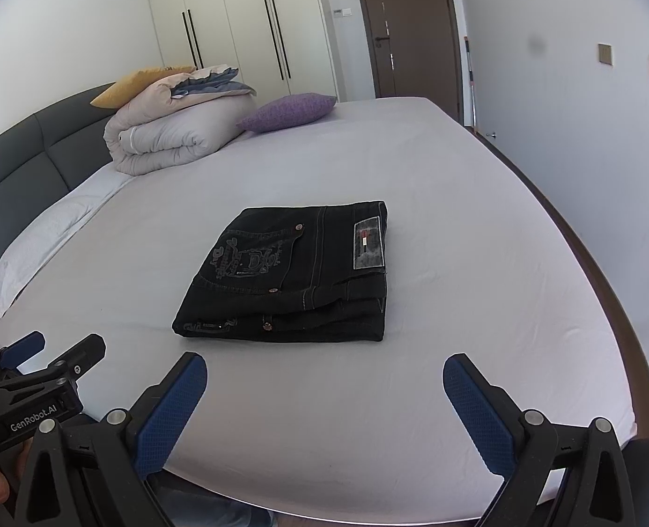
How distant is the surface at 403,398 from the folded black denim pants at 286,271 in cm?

20.1 centimetres.

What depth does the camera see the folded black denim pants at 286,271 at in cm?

35.1 centimetres.

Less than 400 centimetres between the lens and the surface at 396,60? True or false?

True.

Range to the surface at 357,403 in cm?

23.1 centimetres.

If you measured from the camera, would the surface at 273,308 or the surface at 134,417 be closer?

The surface at 134,417.

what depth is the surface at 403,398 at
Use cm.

22.5 centimetres.

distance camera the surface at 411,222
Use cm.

40.4 centimetres.

